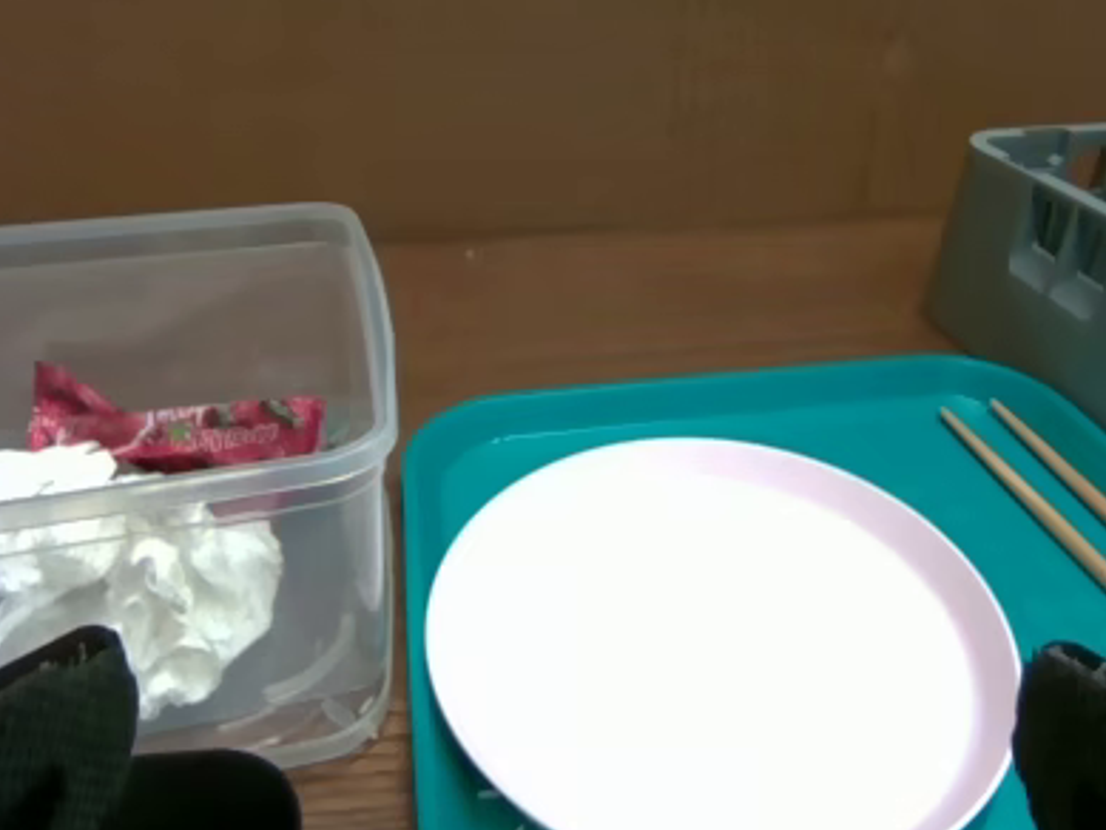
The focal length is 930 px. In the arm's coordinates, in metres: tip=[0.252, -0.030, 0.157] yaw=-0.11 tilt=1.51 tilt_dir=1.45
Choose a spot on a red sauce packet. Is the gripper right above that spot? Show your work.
Red sauce packet: pixel (169, 439)
Going straight down, the gripper lands: below the image
Gap right in the image ~ -0.148 m
Gap up in the image ~ 0.216 m
Image right, in the arm's axes = (cos(yaw), sin(yaw)) = (cos(-0.11), sin(-0.11)) = (0.994, -0.110)
Image up, in the arm's axes = (-sin(yaw), cos(yaw)) = (0.110, 0.994)
Move = gap right * image right + gap up * image up = -0.148 * (0.994, -0.110) + 0.216 * (0.110, 0.994) = (-0.123, 0.231) m
Target = tip + move = (0.252, -0.030) + (-0.123, 0.231) = (0.129, 0.201) m
Distance to move = sqrt((-0.123)**2 + 0.231**2) = 0.262 m
Lined up (within 0.02 m)? 0.262 >= 0.02, so no
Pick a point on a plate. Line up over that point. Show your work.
Plate: pixel (726, 658)
Going straight down, the gripper lands: below the image
Gap right in the image ~ 0.054 m
Gap up in the image ~ 0.147 m
Image right, in the arm's axes = (cos(yaw), sin(yaw)) = (cos(-0.11), sin(-0.11)) = (0.994, -0.110)
Image up, in the arm's axes = (-sin(yaw), cos(yaw)) = (0.110, 0.994)
Move = gap right * image right + gap up * image up = 0.054 * (0.994, -0.110) + 0.147 * (0.110, 0.994) = (0.070, 0.140) m
Target = tip + move = (0.252, -0.030) + (0.070, 0.140) = (0.322, 0.110) m
Distance to move = sqrt(0.070**2 + 0.140**2) = 0.157 m
Lined up before the move (within 0.02 m)? 0.157 >= 0.02, so no
